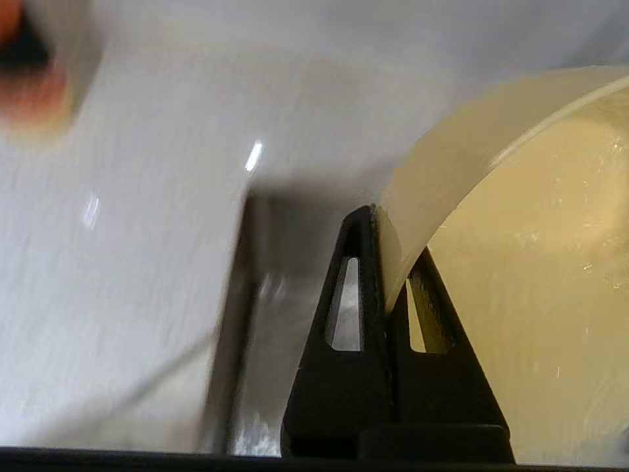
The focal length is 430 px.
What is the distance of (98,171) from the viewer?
31.3cm

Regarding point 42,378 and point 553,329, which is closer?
point 553,329

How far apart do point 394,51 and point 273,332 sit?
0.320m

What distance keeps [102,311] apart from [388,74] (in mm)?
293

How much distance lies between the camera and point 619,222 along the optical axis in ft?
0.490

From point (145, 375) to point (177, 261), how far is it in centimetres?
7.5

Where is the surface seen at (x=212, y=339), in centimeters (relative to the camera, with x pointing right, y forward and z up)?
(-6.5, 27.8, -6.7)

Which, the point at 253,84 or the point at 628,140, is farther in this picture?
the point at 253,84

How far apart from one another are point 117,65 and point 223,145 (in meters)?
0.111

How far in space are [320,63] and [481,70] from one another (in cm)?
14.0

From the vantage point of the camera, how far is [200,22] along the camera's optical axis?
349 mm

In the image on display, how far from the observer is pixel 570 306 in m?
0.155

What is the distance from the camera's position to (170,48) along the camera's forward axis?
36.7 centimetres

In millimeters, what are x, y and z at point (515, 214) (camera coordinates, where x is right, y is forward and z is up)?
(75, 157, 8)

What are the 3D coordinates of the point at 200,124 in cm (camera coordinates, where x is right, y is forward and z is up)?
(-9.0, 34.7, 8.8)

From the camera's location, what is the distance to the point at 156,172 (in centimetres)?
32.1

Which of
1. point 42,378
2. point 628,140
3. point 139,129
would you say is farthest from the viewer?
point 139,129

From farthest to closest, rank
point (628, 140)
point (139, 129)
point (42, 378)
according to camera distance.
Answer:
point (139, 129) > point (42, 378) > point (628, 140)

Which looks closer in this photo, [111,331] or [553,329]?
[553,329]

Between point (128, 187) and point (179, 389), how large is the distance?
14.6cm

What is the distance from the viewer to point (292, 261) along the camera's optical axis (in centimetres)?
46.0

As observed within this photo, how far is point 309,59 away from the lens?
369 mm

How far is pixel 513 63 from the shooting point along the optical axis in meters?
0.355
